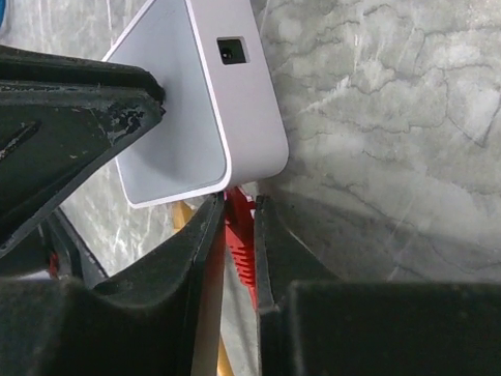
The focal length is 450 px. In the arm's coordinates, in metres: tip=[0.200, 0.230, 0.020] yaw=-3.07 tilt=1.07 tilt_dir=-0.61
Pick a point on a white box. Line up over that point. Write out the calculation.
White box: at (215, 146)
Where the gripper would land: (269, 198)
Error right in the image: about 0.005 m (measured parallel to the ground, though from here the point appears left of the landing spot)
Error up in the image: about 0.023 m
Image right, in the arm's axes = (cos(yaw), sin(yaw)) = (cos(-3.07), sin(-3.07)) = (-0.997, -0.072)
Image up, in the arm's axes = (-sin(yaw), cos(yaw)) = (0.072, -0.997)
Move = error right * image right + error up * image up = 0.005 * (-0.997, -0.072) + 0.023 * (0.072, -0.997) = (-0.003, -0.023) m
Goal = tip + move = (0.200, 0.230) + (-0.003, -0.023) = (0.197, 0.207) m
Length of the move = sqrt((-0.003)^2 + (-0.023)^2) = 0.023 m
Lined up before moving (within 0.02 m)? 0.023 >= 0.02, so no
